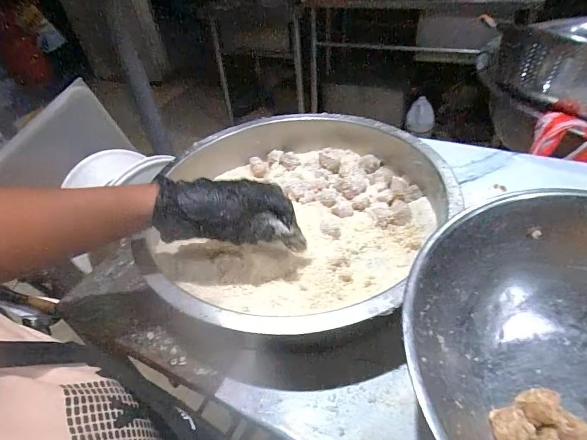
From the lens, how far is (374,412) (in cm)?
33.3

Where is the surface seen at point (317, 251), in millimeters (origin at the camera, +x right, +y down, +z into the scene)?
(28, 38, 444)

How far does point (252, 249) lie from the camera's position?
0.442m

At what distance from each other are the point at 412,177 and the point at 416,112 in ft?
5.858

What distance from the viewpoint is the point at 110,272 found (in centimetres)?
47.9

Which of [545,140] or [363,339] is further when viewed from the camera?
[545,140]

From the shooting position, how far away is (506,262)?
36.7 centimetres

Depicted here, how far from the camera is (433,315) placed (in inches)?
12.66

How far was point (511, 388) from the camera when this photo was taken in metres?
0.335

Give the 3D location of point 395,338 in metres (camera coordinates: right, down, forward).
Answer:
(0.097, 0.113, 0.358)

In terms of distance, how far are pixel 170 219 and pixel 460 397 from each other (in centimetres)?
29.6

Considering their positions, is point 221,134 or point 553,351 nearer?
point 553,351

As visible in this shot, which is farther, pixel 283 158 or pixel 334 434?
pixel 283 158

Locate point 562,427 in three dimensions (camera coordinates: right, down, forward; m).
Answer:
(0.209, 0.162, 0.294)

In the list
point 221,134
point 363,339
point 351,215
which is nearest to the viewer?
point 363,339

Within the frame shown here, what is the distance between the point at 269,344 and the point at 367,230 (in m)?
0.191

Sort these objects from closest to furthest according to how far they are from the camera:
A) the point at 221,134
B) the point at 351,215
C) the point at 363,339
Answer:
the point at 363,339 < the point at 351,215 < the point at 221,134

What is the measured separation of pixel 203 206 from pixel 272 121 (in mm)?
292

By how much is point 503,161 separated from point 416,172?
6.21 inches

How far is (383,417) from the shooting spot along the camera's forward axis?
1.078 ft

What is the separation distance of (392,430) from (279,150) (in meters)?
0.426

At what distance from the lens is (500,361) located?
34.8 centimetres

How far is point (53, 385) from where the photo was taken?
0.578 feet
